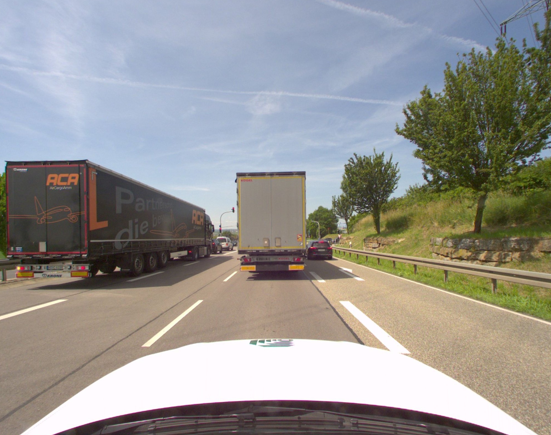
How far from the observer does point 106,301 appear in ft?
21.5

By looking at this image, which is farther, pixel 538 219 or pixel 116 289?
pixel 538 219

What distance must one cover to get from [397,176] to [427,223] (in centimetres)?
469

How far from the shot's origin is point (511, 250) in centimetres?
977

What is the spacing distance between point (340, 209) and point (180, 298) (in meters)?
30.4

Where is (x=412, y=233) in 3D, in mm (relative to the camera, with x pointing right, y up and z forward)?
(9895, -1189, 19769)

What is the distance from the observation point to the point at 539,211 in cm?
1159

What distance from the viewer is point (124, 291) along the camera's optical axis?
7.74m

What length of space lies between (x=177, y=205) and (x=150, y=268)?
478cm

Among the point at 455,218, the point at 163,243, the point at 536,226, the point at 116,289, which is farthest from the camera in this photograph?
the point at 455,218

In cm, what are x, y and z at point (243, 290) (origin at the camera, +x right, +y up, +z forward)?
(-99, -218, 786)

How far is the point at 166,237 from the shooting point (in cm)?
1388

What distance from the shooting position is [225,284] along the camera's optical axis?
29.3 feet

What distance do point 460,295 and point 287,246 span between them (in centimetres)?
528

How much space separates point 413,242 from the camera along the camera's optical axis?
1774 cm

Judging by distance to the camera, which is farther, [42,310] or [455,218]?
[455,218]

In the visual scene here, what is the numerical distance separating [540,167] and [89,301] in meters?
19.8

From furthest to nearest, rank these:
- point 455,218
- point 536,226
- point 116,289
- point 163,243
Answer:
point 455,218
point 163,243
point 536,226
point 116,289

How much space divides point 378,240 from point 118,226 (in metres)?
18.7

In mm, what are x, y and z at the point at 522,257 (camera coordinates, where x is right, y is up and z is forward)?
(8308, -1349, 9232)

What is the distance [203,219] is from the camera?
21186 mm

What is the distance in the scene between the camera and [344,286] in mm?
8366

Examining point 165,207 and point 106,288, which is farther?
point 165,207
